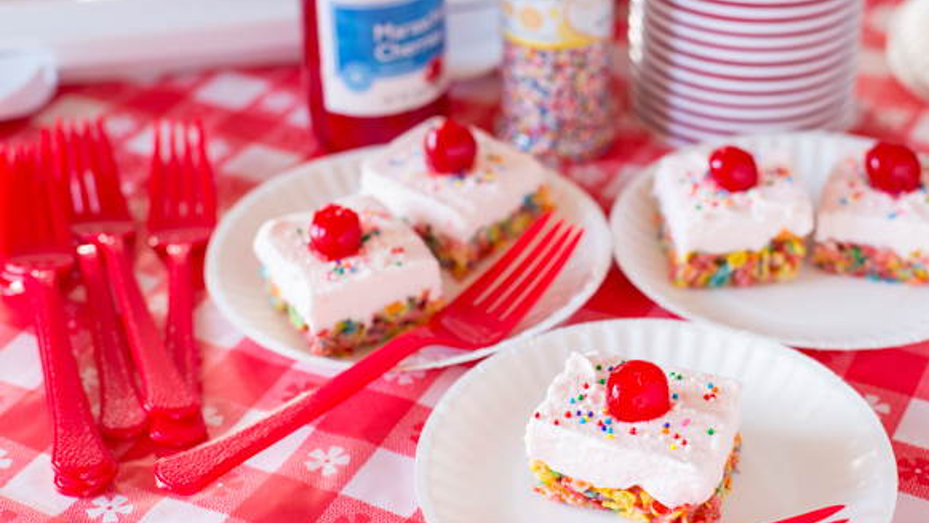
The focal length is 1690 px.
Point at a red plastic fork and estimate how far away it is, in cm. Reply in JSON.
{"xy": [443, 330], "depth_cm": 59.4}
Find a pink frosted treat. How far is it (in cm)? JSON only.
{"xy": [347, 274], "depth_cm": 59.0}
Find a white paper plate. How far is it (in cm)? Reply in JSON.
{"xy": [341, 183], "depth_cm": 68.0}
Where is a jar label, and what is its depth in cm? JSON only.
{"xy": [381, 39], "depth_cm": 67.3}
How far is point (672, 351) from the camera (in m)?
0.583
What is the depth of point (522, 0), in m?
0.677
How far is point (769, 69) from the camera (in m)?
0.695
